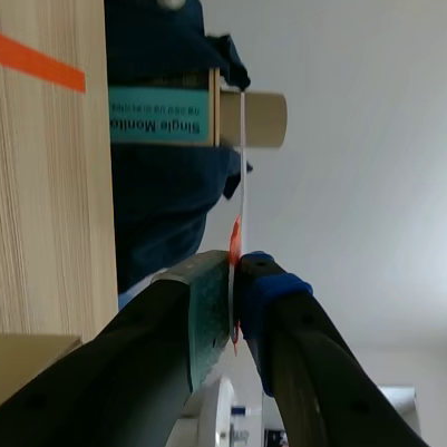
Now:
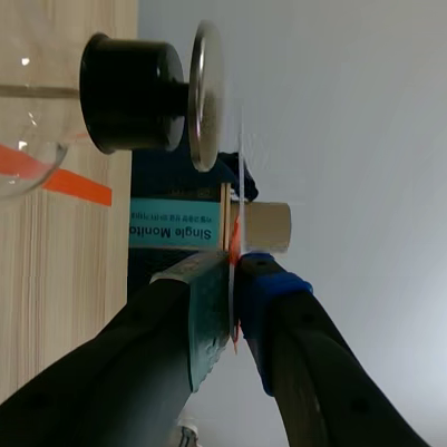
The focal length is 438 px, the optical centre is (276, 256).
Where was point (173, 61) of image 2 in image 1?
out of view
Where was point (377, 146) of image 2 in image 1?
[382, 30]
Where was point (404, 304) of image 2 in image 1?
[402, 205]
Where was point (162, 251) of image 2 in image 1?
[147, 146]
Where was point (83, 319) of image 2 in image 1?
[64, 219]
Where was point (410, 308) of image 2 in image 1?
[408, 209]
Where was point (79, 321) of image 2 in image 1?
[61, 221]
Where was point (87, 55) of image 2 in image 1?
moved
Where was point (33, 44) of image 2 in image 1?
out of view
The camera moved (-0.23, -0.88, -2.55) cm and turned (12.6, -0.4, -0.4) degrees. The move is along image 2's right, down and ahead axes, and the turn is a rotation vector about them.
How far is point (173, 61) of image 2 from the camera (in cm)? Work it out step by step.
In image 1: out of view, so can't triangulate
Depth by eye: about 14.1 cm
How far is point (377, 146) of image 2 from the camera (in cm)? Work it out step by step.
In image 1: (382, 30)
Lens distortion: small
Corrected for the turn = (382, 30) rotated by (-12.6, 0.4, 0.4) degrees = (378, 142)
Disparity in y = 142 - 146 = -4 px, too small to triangulate
Depth by eye: about 104.5 cm
